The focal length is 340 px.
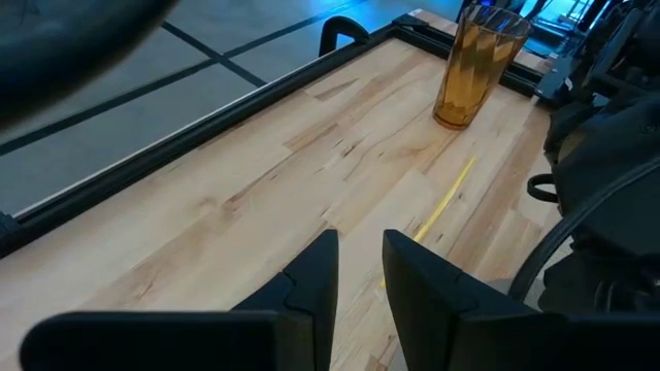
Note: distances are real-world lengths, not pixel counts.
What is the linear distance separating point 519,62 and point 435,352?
31.46 inches

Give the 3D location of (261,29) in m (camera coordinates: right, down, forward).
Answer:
(-0.544, -1.224, 2.545)

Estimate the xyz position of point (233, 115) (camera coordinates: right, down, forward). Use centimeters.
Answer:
(-14.1, -10.4, 47.5)

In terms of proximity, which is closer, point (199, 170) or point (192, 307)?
point (192, 307)

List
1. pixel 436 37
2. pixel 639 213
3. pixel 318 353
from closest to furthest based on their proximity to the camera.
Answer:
1. pixel 318 353
2. pixel 639 213
3. pixel 436 37

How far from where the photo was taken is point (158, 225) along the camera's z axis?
0.361 m

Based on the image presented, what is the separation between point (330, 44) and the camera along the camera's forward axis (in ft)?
2.238

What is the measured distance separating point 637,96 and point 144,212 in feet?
1.410

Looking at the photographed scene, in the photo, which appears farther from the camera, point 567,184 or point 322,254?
point 567,184

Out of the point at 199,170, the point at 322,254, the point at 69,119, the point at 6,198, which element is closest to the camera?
the point at 322,254

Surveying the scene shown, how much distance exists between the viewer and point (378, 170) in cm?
45.5

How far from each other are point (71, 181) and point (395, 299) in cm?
174.7

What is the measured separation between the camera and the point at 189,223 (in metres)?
0.367

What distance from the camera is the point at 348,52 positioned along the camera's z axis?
0.639 metres

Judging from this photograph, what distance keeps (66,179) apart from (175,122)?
0.554m

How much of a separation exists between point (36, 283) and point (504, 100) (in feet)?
2.339

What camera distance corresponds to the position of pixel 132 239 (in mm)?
346

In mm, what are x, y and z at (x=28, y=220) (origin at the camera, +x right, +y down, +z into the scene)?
(-308, 31, 334)

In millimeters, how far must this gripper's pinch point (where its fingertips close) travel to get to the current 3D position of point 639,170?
147

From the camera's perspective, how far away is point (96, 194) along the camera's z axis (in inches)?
14.38

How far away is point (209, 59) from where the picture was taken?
217.8 cm

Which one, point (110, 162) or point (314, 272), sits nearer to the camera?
point (314, 272)

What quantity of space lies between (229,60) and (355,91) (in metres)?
1.914

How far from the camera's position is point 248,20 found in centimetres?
260.9

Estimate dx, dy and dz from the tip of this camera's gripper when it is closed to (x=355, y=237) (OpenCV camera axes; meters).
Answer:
(0.016, 0.036, 0.271)

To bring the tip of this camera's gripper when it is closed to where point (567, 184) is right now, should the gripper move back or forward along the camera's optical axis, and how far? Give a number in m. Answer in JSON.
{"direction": "forward", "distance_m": 0.062}

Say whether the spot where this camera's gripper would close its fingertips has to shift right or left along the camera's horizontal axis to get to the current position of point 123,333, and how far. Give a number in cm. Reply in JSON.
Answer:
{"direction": "left", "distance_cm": 3.2}
